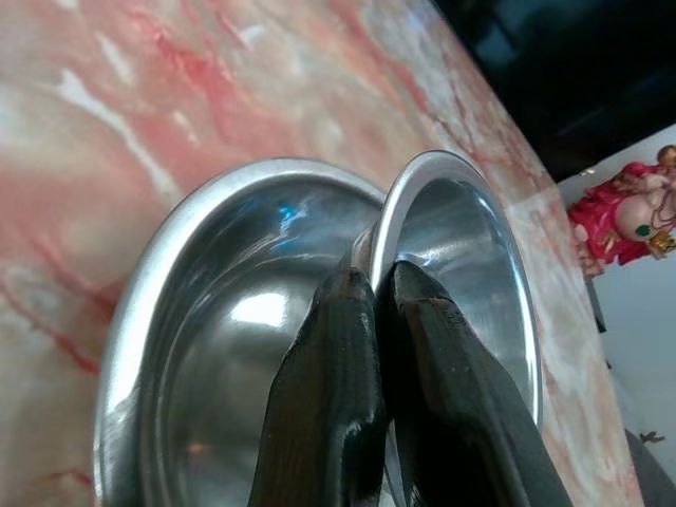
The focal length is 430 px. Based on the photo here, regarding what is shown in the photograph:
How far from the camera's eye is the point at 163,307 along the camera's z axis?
12.6 cm

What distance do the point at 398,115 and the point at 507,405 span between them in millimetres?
347

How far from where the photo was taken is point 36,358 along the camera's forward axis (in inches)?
4.38

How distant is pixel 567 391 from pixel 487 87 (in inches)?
21.84

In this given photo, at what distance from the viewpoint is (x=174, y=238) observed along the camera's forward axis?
14.3 centimetres

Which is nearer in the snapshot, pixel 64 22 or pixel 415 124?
pixel 64 22

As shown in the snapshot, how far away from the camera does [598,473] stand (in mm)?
351

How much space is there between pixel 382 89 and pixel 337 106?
9.7 cm

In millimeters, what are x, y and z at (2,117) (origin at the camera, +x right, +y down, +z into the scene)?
(-107, -44, 135)

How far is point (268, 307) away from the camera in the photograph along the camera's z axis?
0.163m

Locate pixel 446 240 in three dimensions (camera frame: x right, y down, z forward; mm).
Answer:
(41, -6, 167)

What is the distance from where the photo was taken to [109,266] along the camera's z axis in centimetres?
13.4

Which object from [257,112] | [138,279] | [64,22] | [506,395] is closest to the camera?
[506,395]

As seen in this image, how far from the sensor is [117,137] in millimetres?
161

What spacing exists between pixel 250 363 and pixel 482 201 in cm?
10.2

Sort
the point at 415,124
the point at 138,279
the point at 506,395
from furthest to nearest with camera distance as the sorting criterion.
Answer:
1. the point at 415,124
2. the point at 138,279
3. the point at 506,395

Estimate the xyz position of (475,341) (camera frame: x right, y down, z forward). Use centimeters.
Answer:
(2.2, 1.4, 7.0)

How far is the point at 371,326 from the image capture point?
70 millimetres

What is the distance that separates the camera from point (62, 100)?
0.501ft

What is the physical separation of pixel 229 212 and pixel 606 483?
1.261 ft

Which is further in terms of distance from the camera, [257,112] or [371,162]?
[371,162]

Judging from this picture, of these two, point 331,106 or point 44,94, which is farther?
point 331,106

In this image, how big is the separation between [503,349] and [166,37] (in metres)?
0.211
